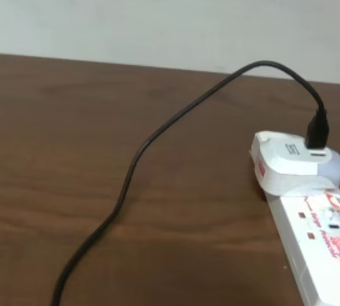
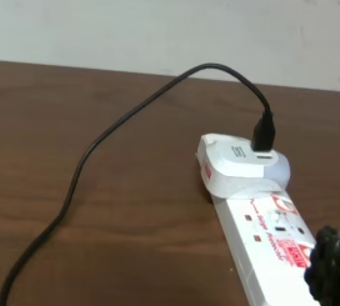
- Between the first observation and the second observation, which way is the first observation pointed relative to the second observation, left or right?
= left
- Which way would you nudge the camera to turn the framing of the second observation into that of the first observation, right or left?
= left
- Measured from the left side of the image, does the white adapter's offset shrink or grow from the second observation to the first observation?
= grow
